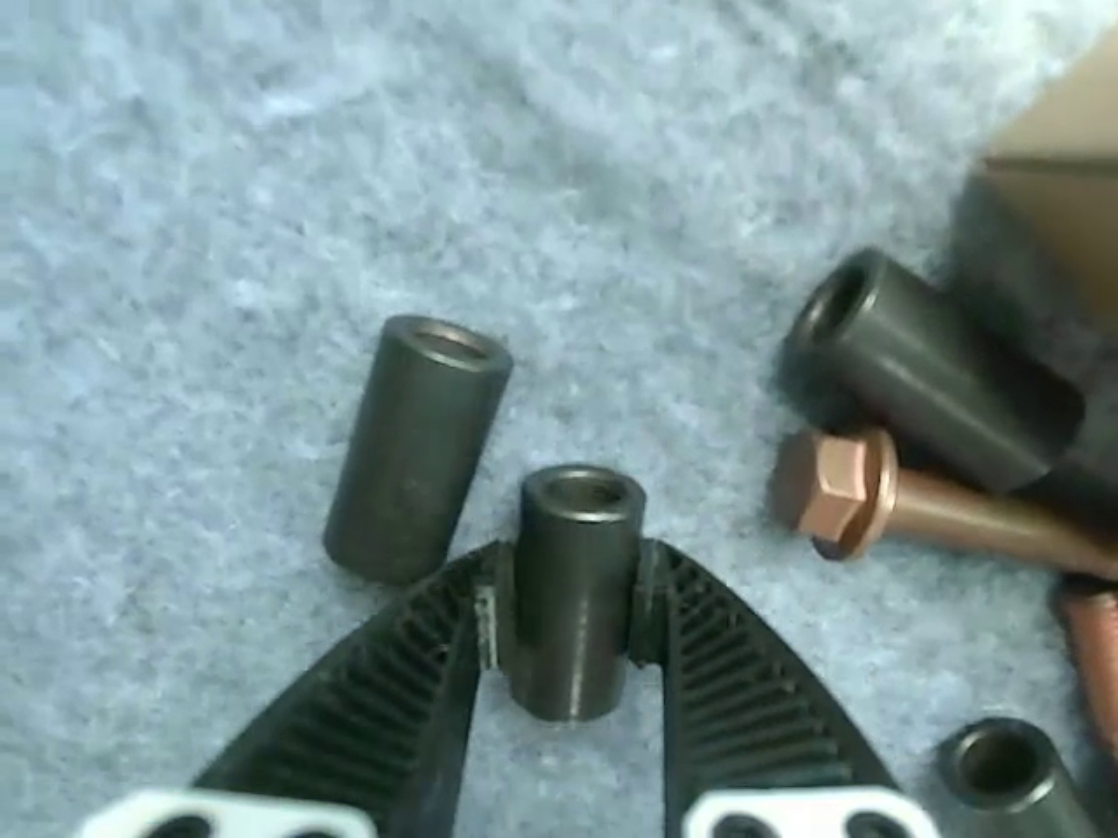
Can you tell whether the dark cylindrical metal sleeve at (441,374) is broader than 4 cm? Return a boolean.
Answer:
False
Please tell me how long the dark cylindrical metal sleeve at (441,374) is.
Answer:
3.7 cm.
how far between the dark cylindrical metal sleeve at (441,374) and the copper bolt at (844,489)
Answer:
5.5 cm.
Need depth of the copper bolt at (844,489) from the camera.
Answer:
10.4 cm.
